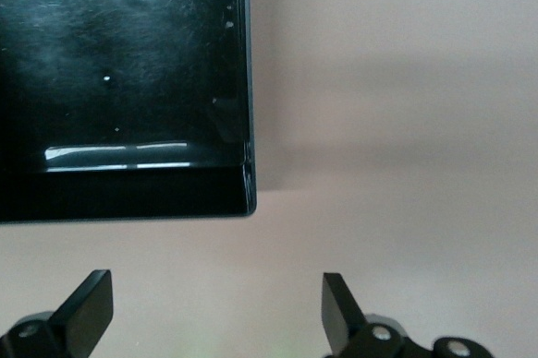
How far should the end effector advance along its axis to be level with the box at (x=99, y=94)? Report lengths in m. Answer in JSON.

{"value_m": 0.259}

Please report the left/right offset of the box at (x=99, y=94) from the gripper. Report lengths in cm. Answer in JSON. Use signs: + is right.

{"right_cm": -15.3}

